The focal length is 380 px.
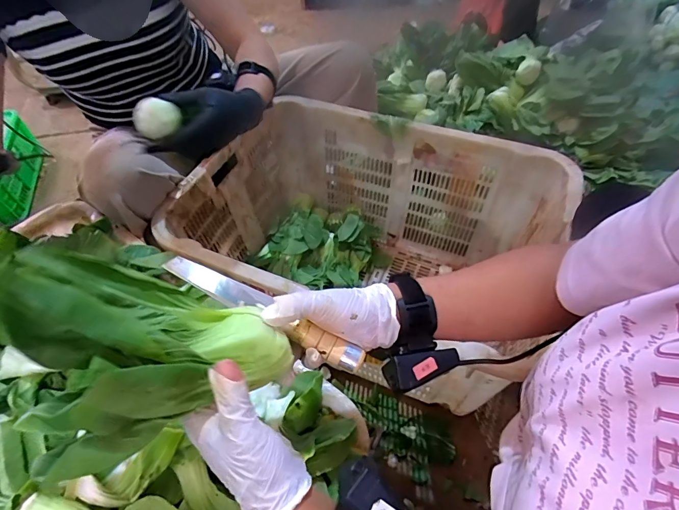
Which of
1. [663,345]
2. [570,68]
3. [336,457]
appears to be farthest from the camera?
[570,68]

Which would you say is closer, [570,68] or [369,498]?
[369,498]

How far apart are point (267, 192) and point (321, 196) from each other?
15.3 centimetres

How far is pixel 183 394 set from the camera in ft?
0.82

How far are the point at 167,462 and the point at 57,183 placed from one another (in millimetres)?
1236

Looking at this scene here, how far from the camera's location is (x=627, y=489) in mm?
210

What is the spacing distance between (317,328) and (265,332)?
0.06 meters

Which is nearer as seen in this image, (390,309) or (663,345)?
(663,345)

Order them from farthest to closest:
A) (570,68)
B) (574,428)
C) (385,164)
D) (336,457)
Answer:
(570,68), (385,164), (336,457), (574,428)

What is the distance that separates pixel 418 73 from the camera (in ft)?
3.78

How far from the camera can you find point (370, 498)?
0.27 m

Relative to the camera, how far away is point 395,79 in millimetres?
1171

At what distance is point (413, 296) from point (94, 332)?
251mm

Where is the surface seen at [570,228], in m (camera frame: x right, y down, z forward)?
(0.375, -0.043, 0.611)

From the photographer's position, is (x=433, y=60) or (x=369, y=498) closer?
(x=369, y=498)

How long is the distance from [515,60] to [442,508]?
3.594 ft

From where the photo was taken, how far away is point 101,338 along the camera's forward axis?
219 mm

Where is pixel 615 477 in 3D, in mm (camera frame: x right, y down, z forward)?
(159, 128, 218)

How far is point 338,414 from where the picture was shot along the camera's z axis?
0.45 meters

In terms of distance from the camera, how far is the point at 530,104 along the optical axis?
0.98 metres

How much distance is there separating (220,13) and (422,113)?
0.60 metres

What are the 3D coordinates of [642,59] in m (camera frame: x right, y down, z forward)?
(1.233, -0.795, 1.537)

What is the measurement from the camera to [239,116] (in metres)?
0.53
